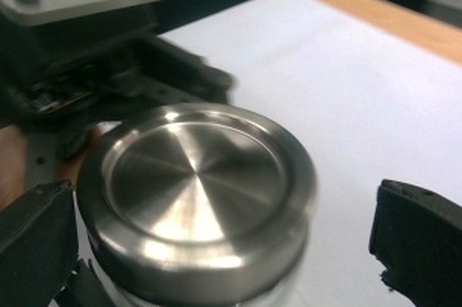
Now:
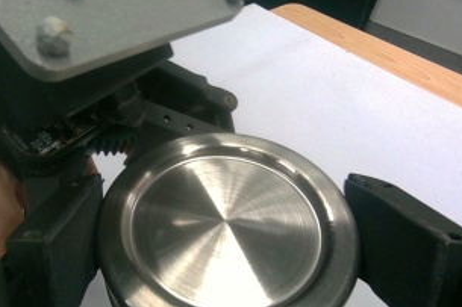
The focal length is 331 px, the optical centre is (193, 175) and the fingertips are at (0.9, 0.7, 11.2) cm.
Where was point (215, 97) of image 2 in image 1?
[210, 77]
